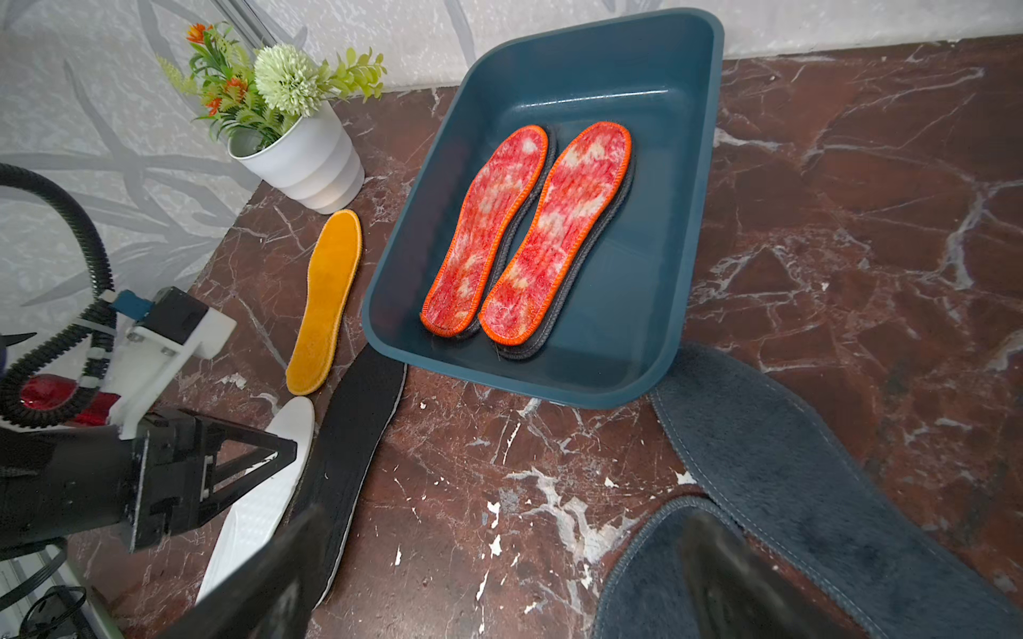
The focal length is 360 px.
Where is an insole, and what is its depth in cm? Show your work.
Position in the image: (339, 245)
Endpoints: (298, 395), (348, 209)
Span in pixels = sqrt((348 - 298)**2 + (395 - 209)**2) = 193 px
Physical span ~ 23.4 cm
Depth = focal length * physical span / span in pixels = 360 * 23.4 / 193 = 43.6 cm
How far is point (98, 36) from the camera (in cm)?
48.4
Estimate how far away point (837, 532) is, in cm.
20.2
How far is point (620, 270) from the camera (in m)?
0.315
